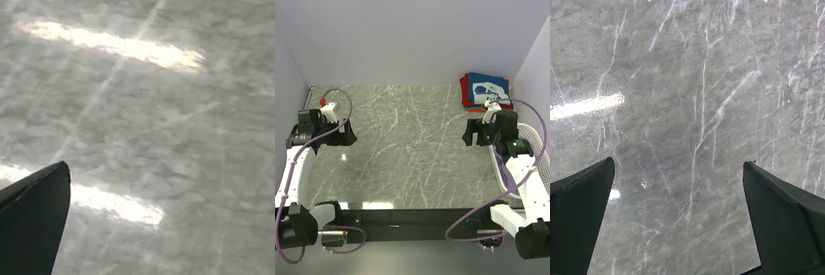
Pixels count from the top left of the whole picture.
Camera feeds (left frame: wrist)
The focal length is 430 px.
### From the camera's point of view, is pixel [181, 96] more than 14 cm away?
Yes.

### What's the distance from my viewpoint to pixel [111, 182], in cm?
About 35.9 cm.

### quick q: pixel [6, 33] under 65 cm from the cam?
Yes.

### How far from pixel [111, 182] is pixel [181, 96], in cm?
About 9.0 cm.

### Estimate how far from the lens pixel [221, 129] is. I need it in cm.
About 32.9 cm.

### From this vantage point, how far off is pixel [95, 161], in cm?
About 36.4 cm.

